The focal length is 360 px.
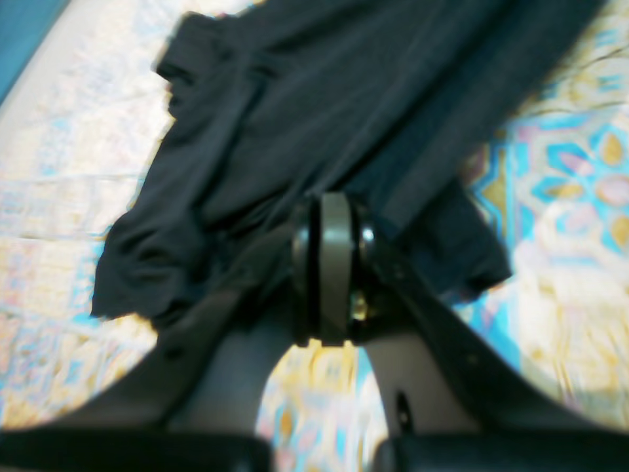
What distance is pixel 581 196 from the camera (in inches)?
6.73

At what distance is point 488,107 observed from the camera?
0.624 ft

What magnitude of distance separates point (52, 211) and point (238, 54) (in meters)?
0.340

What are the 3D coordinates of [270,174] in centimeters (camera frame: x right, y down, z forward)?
(-3.1, -4.4, 25.6)

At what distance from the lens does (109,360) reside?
33.3 centimetres

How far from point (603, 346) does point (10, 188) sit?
0.766 m

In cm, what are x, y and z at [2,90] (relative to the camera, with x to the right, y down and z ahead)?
(-63.1, -29.6, 74.7)

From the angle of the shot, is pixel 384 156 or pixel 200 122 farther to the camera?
pixel 200 122

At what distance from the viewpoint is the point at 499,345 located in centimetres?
17.5

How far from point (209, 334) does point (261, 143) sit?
0.729ft

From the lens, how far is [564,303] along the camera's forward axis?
164 mm

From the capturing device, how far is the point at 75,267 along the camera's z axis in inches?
16.14

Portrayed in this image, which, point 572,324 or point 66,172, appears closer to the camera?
point 572,324

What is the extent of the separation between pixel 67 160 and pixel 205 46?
0.278m

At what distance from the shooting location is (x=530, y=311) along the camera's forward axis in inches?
6.74

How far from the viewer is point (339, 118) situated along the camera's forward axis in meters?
0.242

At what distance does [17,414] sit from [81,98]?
0.405 meters

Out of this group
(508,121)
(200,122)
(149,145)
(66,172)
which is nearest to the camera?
(508,121)

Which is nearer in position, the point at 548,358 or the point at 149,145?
the point at 548,358

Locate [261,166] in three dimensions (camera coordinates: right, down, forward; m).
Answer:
(-0.039, -0.051, 0.263)

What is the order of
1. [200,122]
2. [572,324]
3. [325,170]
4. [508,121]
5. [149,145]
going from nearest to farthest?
[572,324] → [508,121] → [325,170] → [200,122] → [149,145]

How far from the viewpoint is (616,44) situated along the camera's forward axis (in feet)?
0.583
